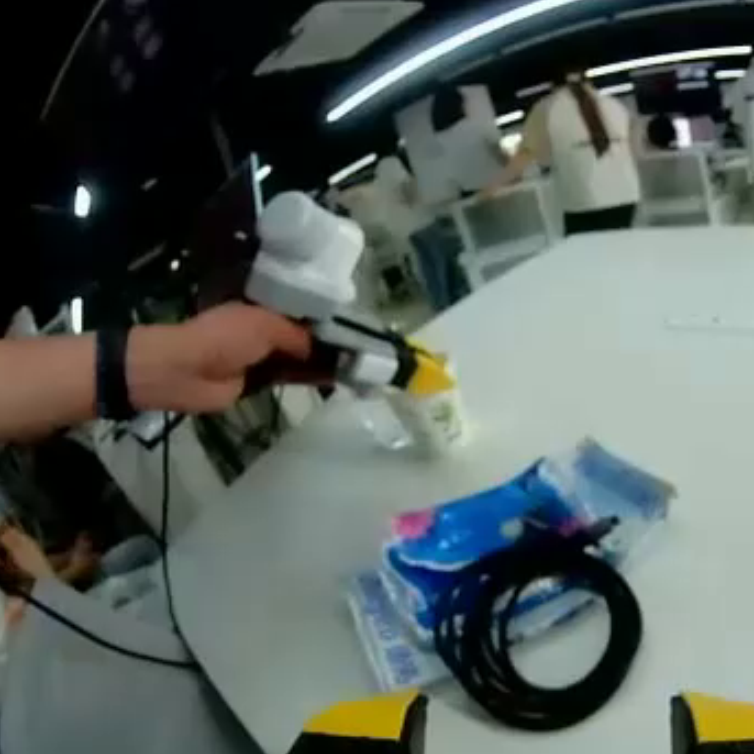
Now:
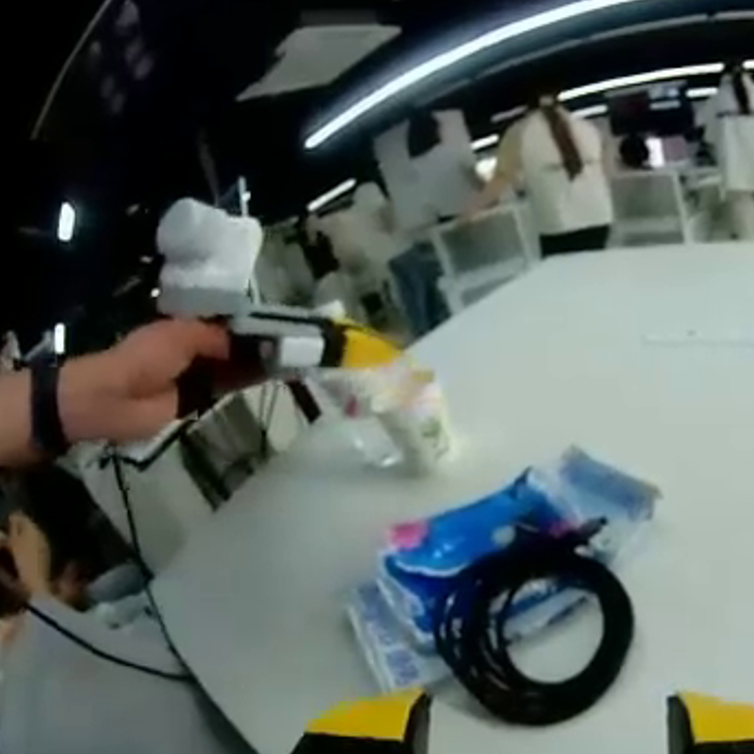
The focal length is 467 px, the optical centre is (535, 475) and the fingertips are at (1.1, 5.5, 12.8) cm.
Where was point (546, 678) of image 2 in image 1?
[548, 683]
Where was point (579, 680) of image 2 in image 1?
[583, 686]
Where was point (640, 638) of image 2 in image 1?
[648, 642]
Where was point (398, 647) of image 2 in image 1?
[399, 642]
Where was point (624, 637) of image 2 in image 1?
[631, 642]
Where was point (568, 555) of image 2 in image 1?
[577, 554]
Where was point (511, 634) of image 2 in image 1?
[513, 634]
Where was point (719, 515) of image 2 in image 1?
[736, 515]
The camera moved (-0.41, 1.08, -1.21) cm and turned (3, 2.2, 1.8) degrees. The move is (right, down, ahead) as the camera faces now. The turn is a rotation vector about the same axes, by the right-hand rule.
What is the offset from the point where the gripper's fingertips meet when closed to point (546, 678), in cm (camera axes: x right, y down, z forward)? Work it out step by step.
In image 1: (548, 683)
Lens distortion: small
Corrected for the turn = (548, 683) rotated by (-3, -2.2, -1.8) degrees = (537, 713)
Parallax in y = 713 − 678 = 35 px
Pixels from centre = 713 − 475 = 238 px
Depth = (focal length × move down − pixels from centre × move ahead) ÷ parallax = (467 × 1.08 − 238 × (-1.21)) ÷ 35 = (504.36 − (-287.98)) ÷ 35 = 792.34 ÷ 35 = 22.6 cm
Right of the camera ≈ 0.6 cm
Down from the camera ≈ 10.5 cm
From the fingertips = (right, down, depth) − fingertips = (0.6, 10.5, 22.6) − (1.1, 5.5, 12.8) = (-0.5, 5.0, 9.8) cm
Is that point where the fingertips would close? no
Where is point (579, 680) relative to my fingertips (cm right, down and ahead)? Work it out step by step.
In image 1: (583, 686)
Lens distortion: noticeable, but triangulation still works here
Corrected for the turn = (583, 686) rotated by (-3, -2.2, -1.8) degrees = (573, 714)
Parallax in y = 714 − 680 = 34 px
Pixels from centre = 714 − 475 = 239 px
Depth = (focal length × move down − pixels from centre × move ahead) ÷ parallax = (467 × 1.08 − 239 × (-1.21)) ÷ 34 = (504.36 − (-289.19)) ÷ 34 = 793.55 ÷ 34 = 23.3 cm
Right of the camera ≈ 2.4 cm
Down from the camera ≈ 11.0 cm
From the fingertips = (right, down, depth) − fingertips = (2.4, 11.0, 23.3) − (1.1, 5.5, 12.8) = (1.3, 5.5, 10.5) cm
Is that point where the fingertips would close? no
